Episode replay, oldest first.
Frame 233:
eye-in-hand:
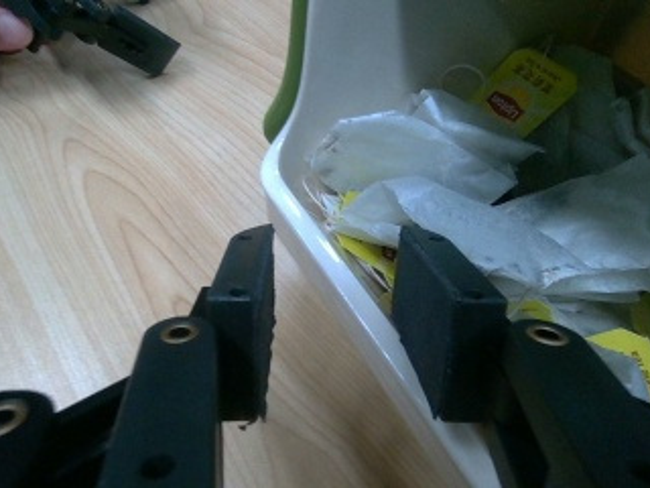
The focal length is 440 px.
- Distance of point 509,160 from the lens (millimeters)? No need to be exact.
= 141
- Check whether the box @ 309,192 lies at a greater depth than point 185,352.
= Yes.
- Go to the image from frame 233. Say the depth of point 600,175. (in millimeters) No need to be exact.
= 126
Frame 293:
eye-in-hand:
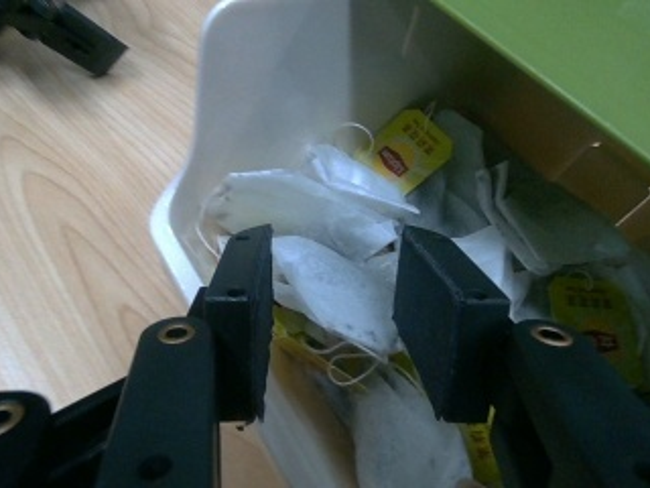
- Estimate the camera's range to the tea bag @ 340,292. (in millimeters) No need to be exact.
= 116
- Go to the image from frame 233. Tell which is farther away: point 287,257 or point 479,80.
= point 287,257
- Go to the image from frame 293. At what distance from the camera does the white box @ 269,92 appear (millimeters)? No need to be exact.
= 124
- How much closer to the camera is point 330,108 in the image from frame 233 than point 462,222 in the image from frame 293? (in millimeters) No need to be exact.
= 26
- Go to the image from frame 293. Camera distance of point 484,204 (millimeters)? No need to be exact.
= 145
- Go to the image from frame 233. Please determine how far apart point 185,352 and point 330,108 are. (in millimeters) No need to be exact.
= 89
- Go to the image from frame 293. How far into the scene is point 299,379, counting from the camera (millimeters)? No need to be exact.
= 154
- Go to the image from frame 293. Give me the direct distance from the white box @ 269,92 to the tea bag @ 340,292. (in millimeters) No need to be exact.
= 59
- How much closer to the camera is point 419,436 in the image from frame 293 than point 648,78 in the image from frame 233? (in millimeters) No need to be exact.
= 21
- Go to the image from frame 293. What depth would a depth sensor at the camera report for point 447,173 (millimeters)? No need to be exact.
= 161
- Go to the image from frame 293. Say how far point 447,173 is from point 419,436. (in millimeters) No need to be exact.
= 89
